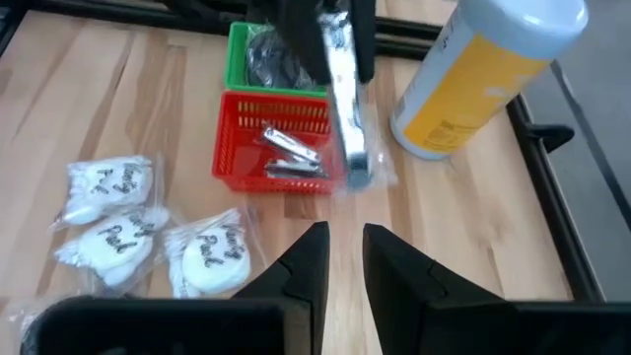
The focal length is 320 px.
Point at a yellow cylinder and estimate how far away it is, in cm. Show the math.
Location: (472, 80)
Endpoints: (446, 23), (514, 96)
Size in the image = sqrt((514 - 446)^2 + (96 - 23)^2) = 100 px
Actual size: about 10.3 cm
Distance from the camera = focal length * actual size / size in the image = 320 * 10.3 / 100 = 33.0 cm
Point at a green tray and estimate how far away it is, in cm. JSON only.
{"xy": [241, 59], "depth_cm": 41.8}
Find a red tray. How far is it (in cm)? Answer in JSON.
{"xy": [281, 148], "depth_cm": 40.2}
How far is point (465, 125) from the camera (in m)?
0.376
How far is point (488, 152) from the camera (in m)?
0.473
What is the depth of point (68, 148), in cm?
36.5
